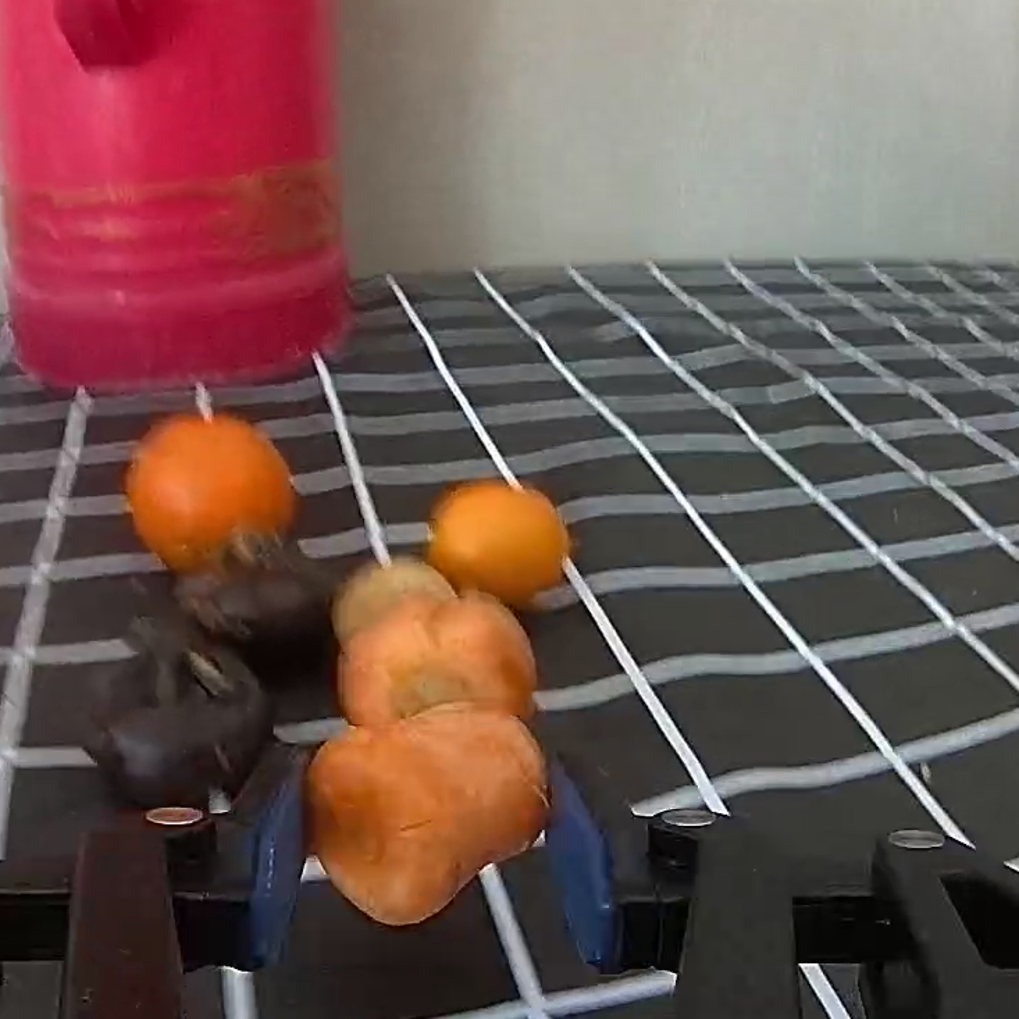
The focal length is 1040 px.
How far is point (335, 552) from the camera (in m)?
0.28
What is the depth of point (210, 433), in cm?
25.1
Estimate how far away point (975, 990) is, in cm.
6.6
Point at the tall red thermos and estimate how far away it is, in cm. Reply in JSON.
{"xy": [167, 22], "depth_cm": 32.0}
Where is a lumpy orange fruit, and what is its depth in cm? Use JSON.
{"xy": [427, 802], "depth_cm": 12.6}
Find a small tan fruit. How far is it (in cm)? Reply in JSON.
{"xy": [385, 588], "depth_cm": 21.9}
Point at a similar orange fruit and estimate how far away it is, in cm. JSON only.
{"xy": [434, 659], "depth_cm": 18.7}
